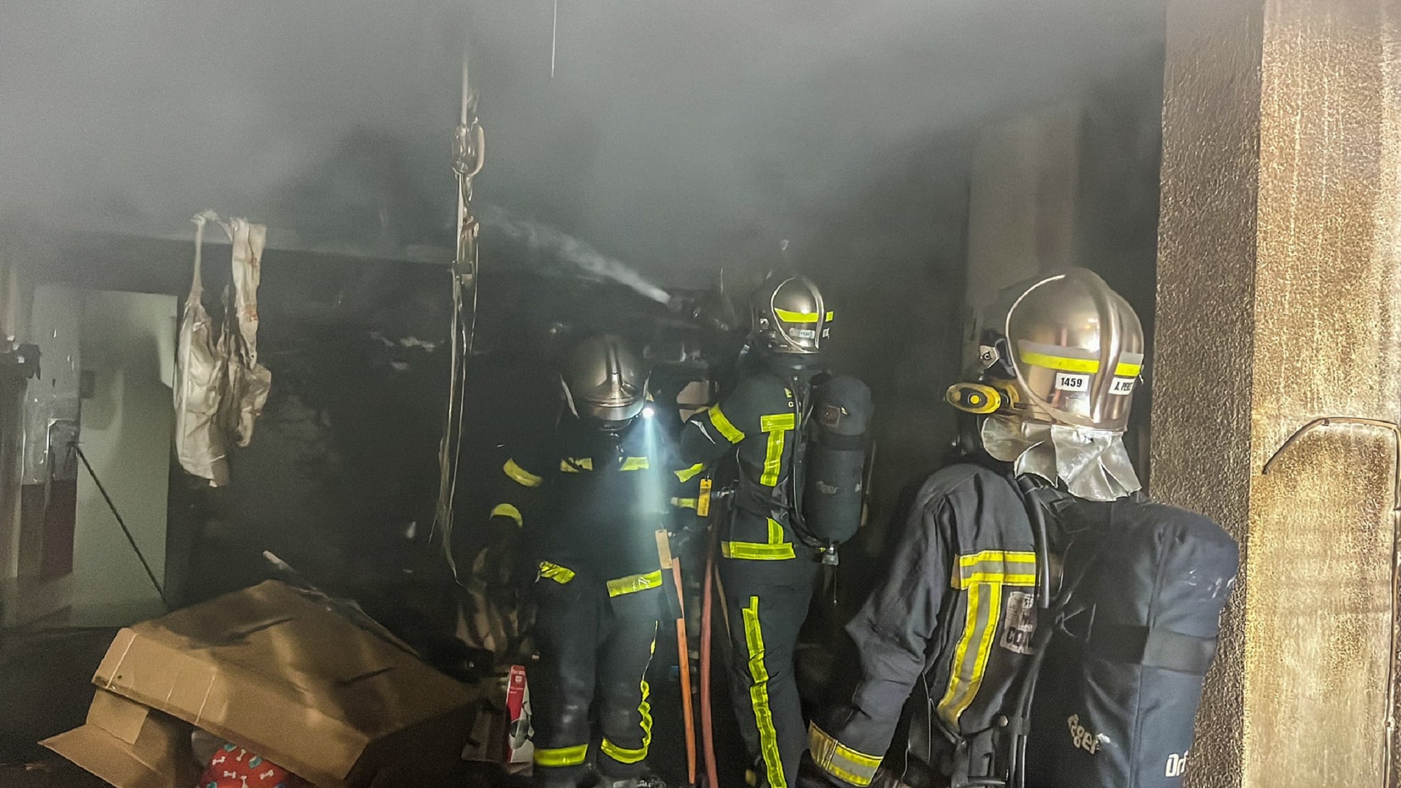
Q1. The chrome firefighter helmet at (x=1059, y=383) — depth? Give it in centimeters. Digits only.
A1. 183.3

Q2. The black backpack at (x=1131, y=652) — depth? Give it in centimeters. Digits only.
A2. 166.5

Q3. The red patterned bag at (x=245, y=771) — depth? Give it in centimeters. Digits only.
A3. 231.8

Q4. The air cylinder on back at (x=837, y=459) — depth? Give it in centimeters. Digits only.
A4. 248.0

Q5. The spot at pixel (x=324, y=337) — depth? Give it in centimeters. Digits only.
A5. 253.2

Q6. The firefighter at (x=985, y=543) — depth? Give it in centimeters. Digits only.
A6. 184.3

